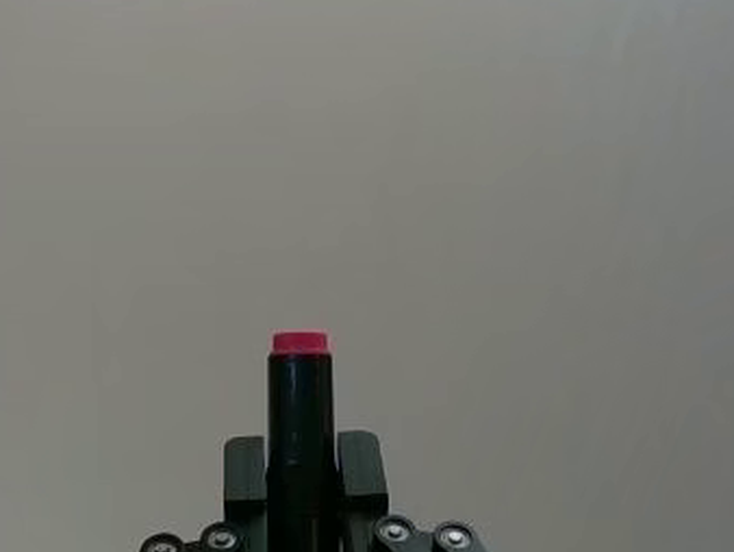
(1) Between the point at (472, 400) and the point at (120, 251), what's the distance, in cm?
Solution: Around 19.7 centimetres
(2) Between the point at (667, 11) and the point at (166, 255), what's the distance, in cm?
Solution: Around 26.8 centimetres
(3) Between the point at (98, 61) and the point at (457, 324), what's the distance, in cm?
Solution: Around 24.7 centimetres
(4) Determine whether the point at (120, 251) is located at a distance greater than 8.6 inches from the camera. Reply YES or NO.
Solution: YES
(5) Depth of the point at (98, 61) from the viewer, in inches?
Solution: Around 18.2 inches
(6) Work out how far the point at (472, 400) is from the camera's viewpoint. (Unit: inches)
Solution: Around 15.5 inches
